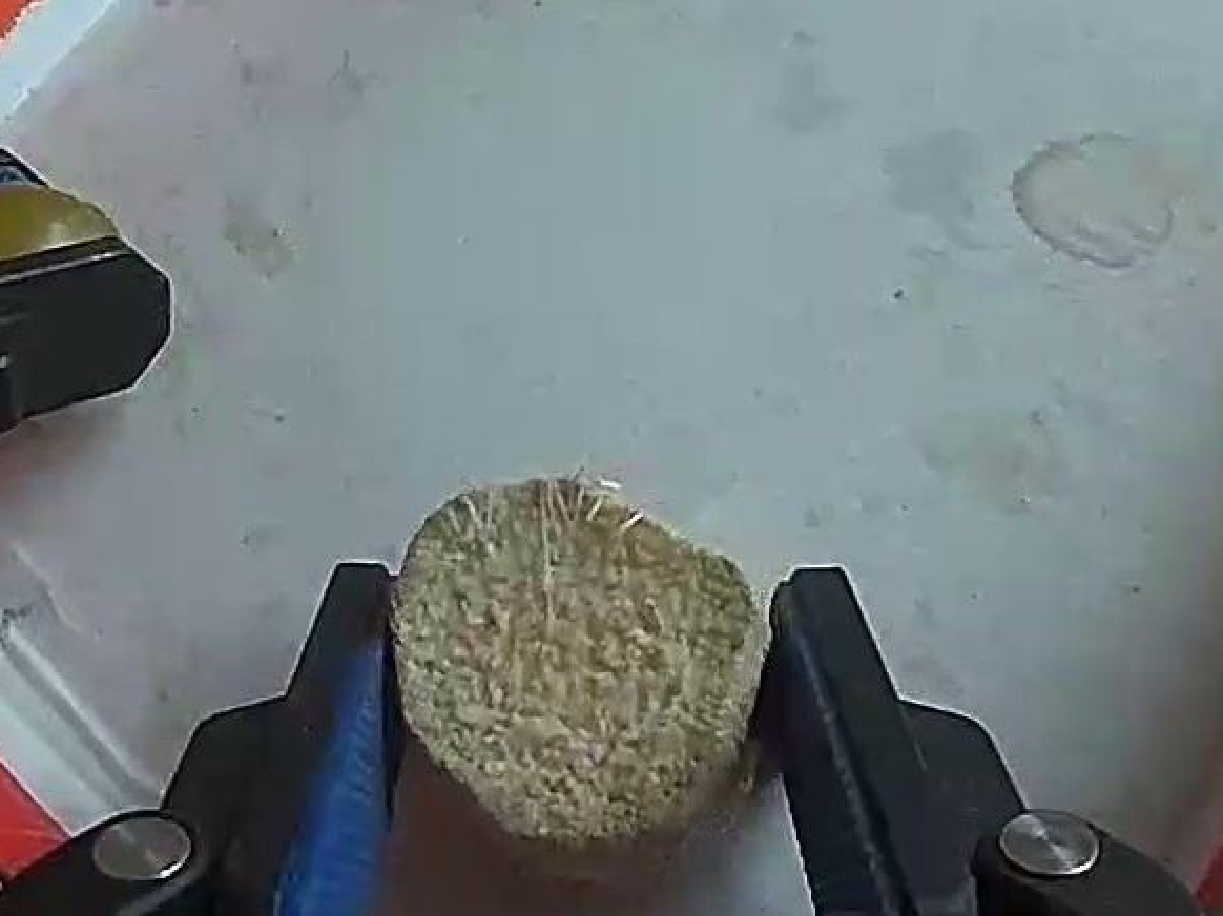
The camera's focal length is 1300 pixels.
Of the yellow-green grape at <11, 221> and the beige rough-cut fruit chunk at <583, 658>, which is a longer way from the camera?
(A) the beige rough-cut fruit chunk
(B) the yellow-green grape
(B) the yellow-green grape

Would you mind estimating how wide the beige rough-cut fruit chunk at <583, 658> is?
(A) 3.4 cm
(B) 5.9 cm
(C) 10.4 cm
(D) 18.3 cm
(A) 3.4 cm

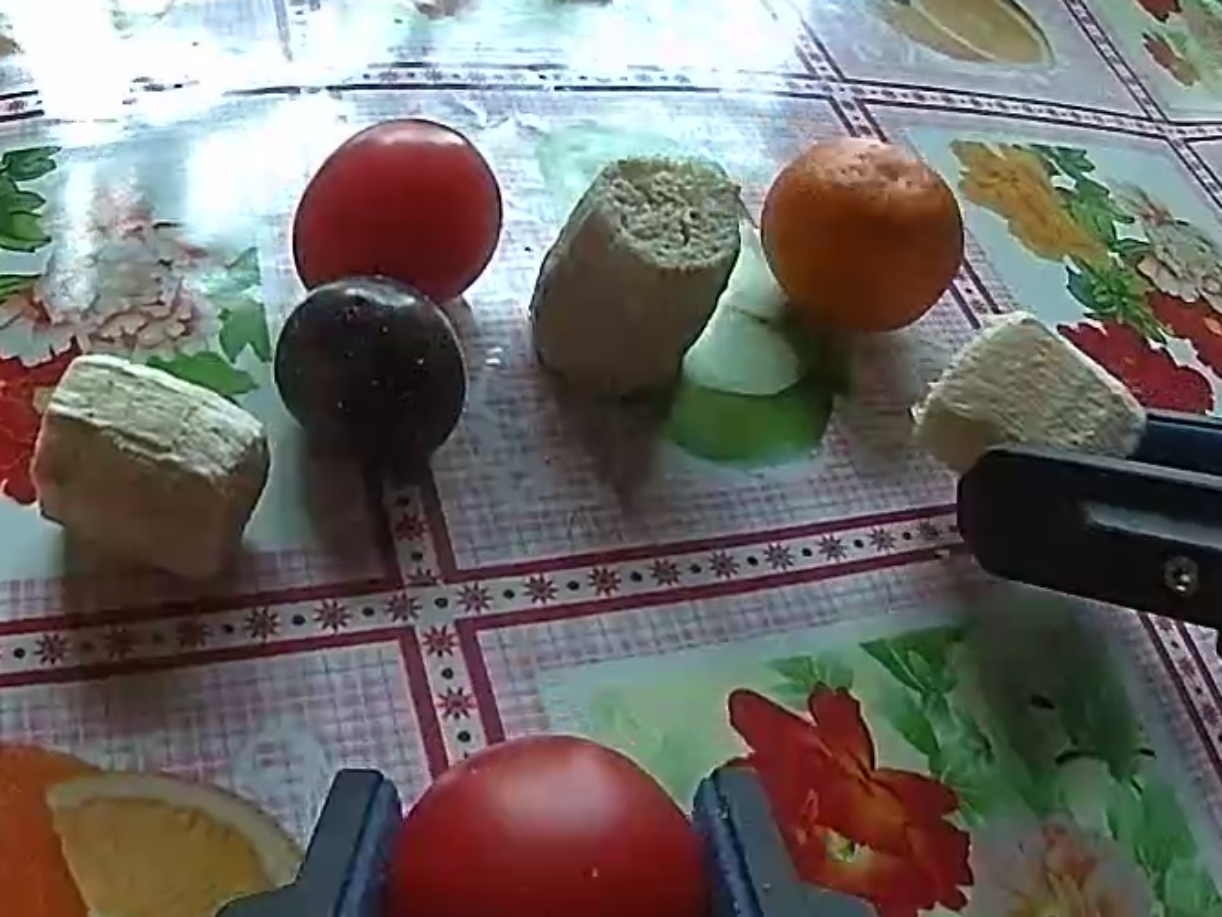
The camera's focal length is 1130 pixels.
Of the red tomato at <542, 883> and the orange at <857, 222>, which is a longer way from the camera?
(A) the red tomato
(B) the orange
(B) the orange

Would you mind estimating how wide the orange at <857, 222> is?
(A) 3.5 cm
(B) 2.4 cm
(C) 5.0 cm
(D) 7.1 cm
(A) 3.5 cm

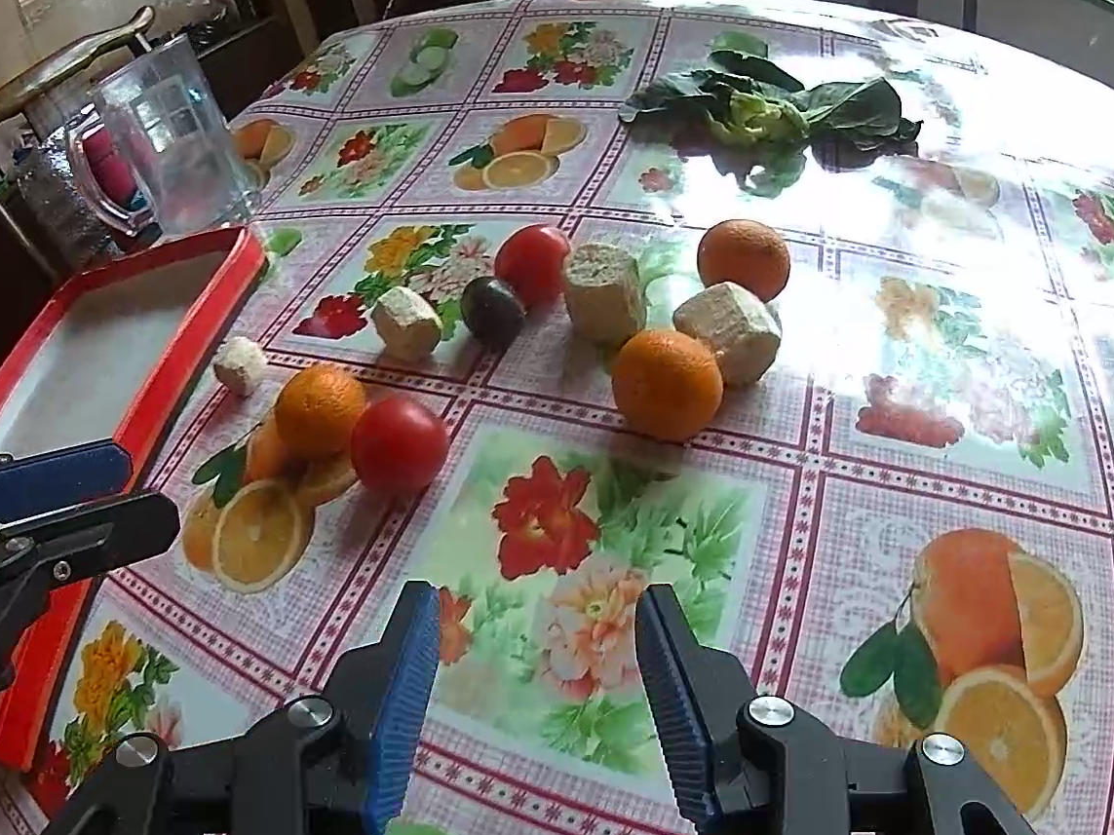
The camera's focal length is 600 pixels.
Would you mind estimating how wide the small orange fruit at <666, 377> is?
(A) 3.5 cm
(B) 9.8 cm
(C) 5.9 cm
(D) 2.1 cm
(A) 3.5 cm

